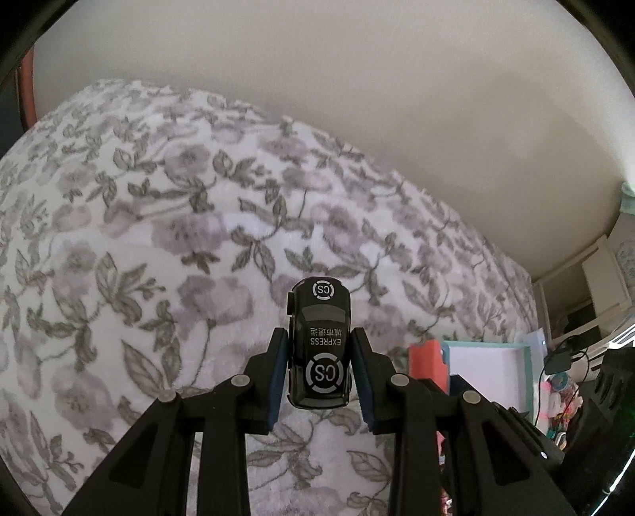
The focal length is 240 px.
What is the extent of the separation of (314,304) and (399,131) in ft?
1.270

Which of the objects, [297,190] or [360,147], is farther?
[360,147]

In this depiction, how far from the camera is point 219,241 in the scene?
0.219m

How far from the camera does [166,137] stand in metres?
0.254

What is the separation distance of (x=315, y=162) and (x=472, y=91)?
0.305 meters

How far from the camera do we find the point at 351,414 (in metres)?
0.191

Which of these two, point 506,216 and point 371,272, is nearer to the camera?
point 371,272

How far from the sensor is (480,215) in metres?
0.444

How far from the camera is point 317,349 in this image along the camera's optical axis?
0.360ft

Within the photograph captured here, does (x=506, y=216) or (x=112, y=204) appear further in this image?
(x=506, y=216)

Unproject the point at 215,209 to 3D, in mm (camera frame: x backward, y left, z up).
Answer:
(-233, 105, 66)

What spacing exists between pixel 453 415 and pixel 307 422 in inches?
5.80

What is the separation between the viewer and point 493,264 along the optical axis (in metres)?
0.394

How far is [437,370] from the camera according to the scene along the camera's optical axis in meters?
0.141

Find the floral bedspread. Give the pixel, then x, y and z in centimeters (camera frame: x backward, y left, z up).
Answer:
(138, 238), at (-18.4, 16.8, 3.2)

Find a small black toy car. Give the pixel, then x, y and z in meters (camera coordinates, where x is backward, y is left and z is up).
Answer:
(320, 345), at (-0.110, -0.002, -0.034)

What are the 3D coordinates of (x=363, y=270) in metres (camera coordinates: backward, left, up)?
(-0.264, -0.052, 0.003)

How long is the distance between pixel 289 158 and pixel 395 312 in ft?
0.795

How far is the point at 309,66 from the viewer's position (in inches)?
11.81
